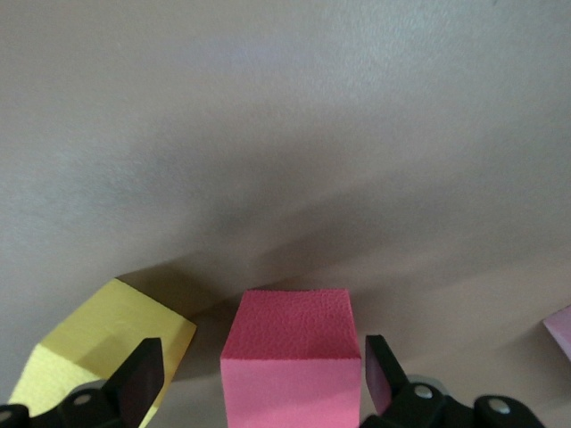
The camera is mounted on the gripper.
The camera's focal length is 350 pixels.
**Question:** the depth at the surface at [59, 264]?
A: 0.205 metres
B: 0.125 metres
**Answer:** A

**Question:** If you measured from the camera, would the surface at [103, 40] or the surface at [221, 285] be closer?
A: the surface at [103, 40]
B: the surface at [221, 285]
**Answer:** A

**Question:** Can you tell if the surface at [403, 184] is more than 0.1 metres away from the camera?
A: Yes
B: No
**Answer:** A

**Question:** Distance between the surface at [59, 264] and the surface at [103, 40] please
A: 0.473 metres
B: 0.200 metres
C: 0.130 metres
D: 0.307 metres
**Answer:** C

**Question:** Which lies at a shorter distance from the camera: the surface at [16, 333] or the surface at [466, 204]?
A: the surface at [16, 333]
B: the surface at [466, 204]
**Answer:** B

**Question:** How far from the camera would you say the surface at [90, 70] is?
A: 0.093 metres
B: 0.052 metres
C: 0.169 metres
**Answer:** C

